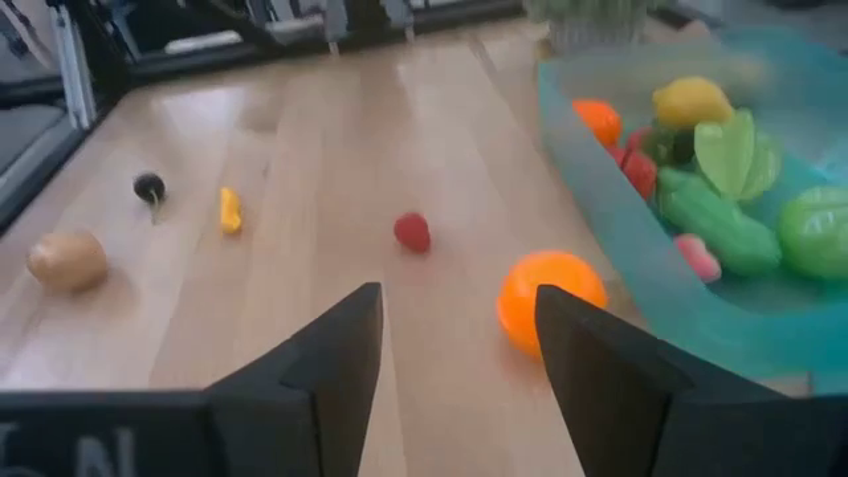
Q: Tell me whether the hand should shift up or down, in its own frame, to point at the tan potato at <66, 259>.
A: In the gripper's frame, pointing straight at the tan potato at <66, 259> requires the gripper to move down.
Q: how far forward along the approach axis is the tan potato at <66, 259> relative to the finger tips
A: For the fingertips to be even with the tan potato at <66, 259>, the arm must advance 6.6 inches.
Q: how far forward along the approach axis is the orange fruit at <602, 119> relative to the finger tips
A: For the fingertips to be even with the orange fruit at <602, 119>, the arm must advance 9.3 inches.
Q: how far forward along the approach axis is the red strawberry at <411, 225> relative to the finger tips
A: For the fingertips to be even with the red strawberry at <411, 225>, the arm must advance 7.0 inches.
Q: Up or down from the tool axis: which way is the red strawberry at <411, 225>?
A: In gripper coordinates, the vertical direction toward the red strawberry at <411, 225> is down.
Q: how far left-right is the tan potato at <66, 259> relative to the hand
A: Taken left-right from the claw, the tan potato at <66, 259> is located 10.0 inches left.
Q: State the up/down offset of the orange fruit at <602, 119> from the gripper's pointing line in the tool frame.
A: In the tool frame, the up-or-down offset from the tool line to the orange fruit at <602, 119> is 0.9 inches up.
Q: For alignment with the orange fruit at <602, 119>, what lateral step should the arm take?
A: The left/right gap between the gripper fingers and the orange fruit at <602, 119> measures 4.9 inches right.
